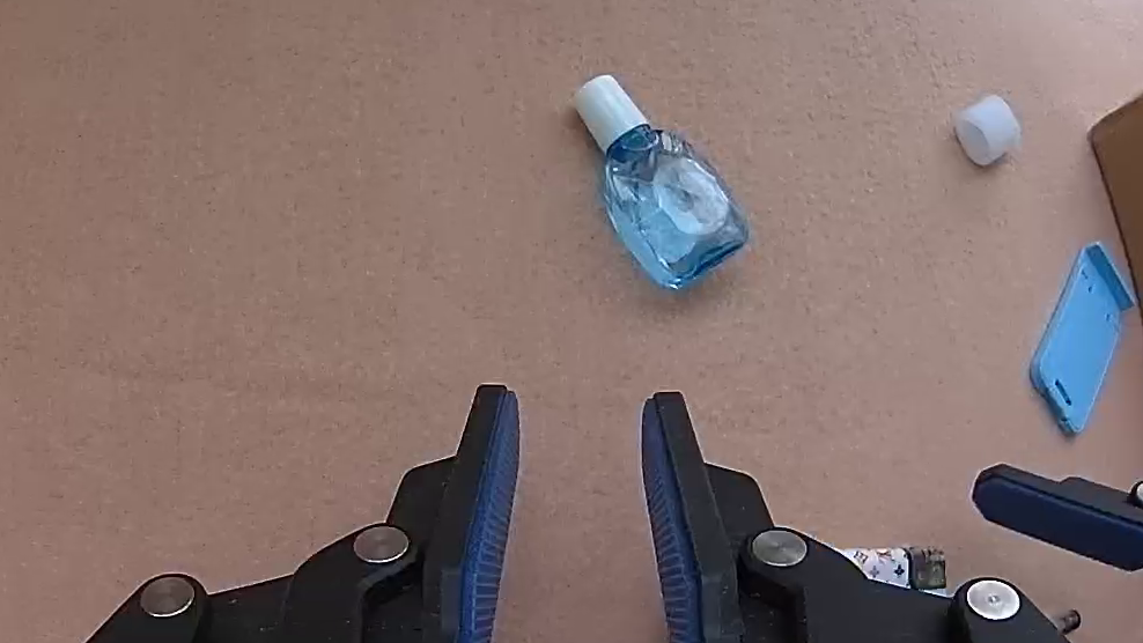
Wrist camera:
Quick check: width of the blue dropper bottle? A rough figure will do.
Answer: 0.03 meters
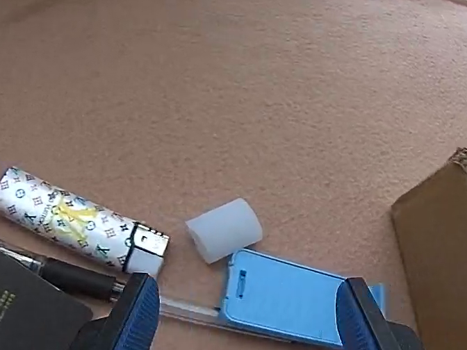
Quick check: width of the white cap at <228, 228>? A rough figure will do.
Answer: 0.02 meters
